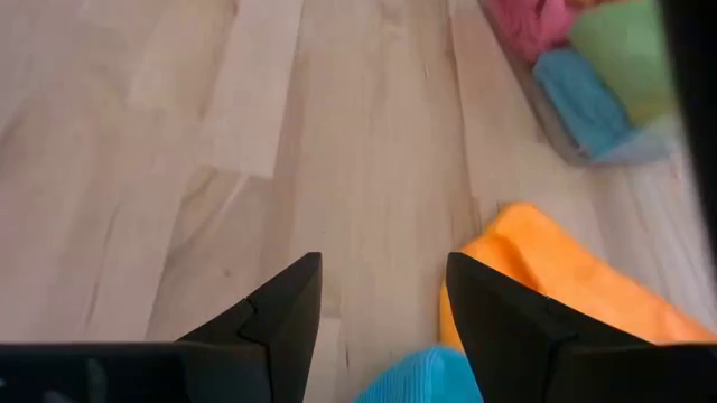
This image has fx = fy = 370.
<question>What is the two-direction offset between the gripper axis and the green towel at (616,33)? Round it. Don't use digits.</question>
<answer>Right eighteen centimetres, then up eight centimetres</answer>
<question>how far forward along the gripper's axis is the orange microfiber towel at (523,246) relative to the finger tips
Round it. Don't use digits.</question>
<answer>Eleven centimetres</answer>
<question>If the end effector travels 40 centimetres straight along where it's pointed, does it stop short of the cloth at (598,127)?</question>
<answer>No</answer>
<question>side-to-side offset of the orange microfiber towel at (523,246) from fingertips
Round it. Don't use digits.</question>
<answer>Right ten centimetres</answer>
